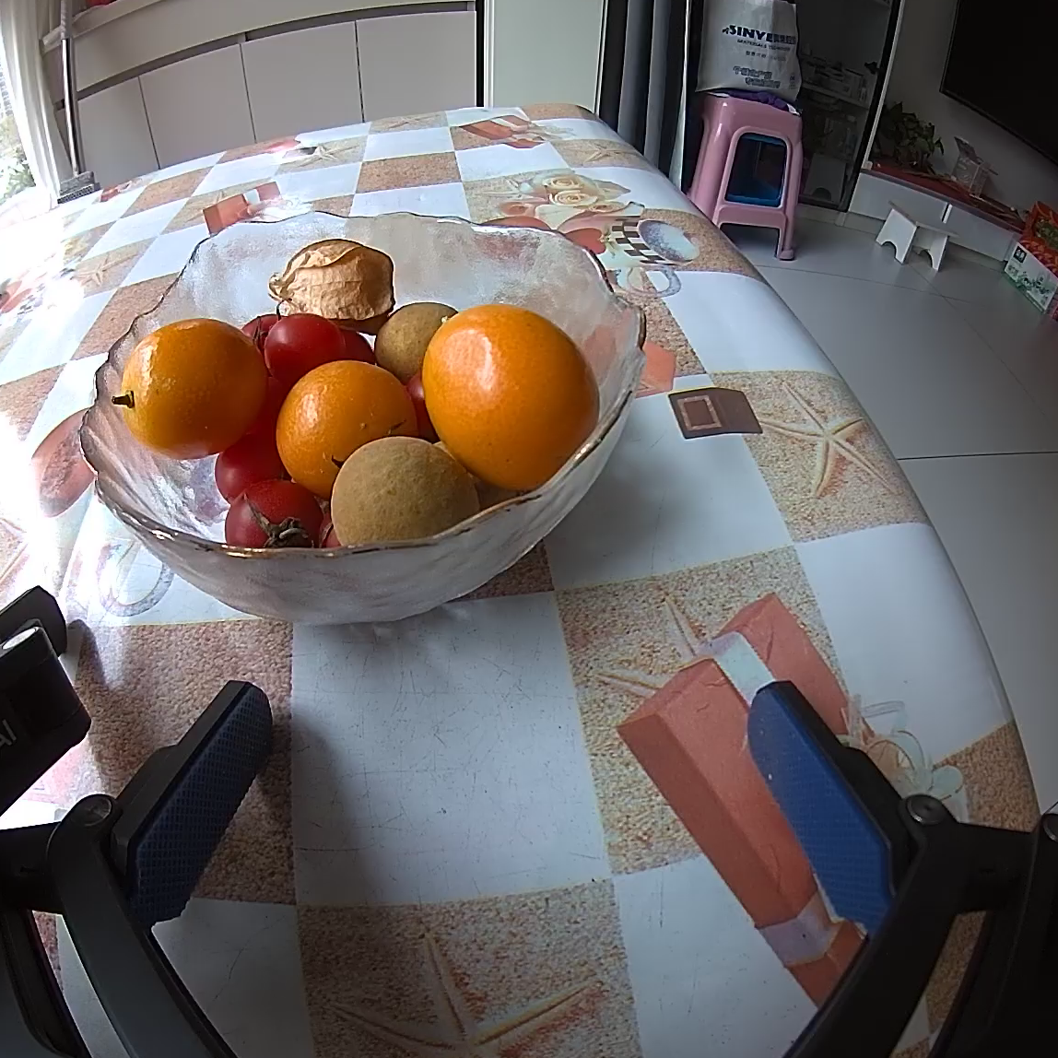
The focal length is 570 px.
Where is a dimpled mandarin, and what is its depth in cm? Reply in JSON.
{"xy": [509, 387], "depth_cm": 9.6}
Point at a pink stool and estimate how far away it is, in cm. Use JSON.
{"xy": [729, 116], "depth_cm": 106.6}
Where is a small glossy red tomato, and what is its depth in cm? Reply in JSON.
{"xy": [273, 511], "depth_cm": 11.1}
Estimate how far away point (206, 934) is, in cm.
8.1
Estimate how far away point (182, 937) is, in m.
0.080
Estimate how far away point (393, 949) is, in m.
0.084
